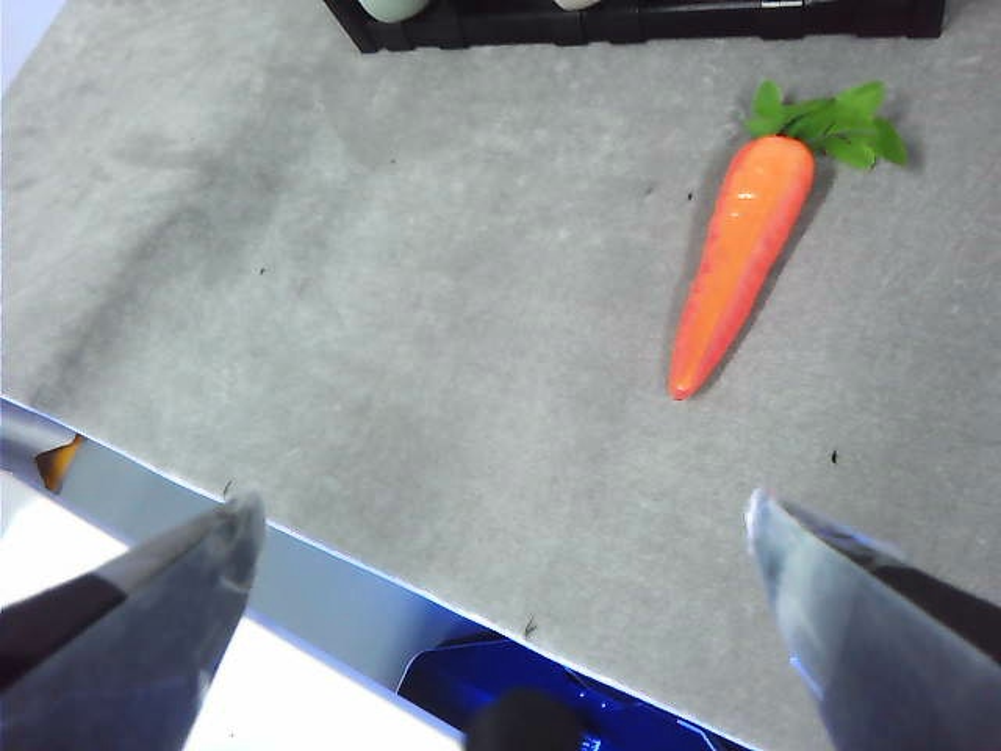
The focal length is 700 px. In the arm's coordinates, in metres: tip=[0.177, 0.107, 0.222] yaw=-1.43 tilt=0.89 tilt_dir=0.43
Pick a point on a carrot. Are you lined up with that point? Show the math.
Carrot: pixel (770, 176)
Spot straight below the gripper: (672, 640)
Offset right in the picture ≈ 0.074 m
Offset up in the picture ≈ 0.206 m
Picture right, in the arm's axes = (cos(yaw), sin(yaw)) = (cos(-1.43), sin(-1.43)) = (0.140, -0.990)
Picture up, in the arm's axes = (-sin(yaw), cos(yaw)) = (0.990, 0.140)
Move = offset right * picture right + offset up * picture up = 0.074 * (0.140, -0.990) + 0.206 * (0.990, 0.140) = (0.214, -0.044) m
New position = tip + move = (0.177, 0.107) + (0.214, -0.044) = (0.391, 0.063) m
Distance to move = sqrt(0.214^2 + (-0.044)^2) = 0.218 m
Lined up (within 0.02 m)? 0.218 >= 0.02, so no
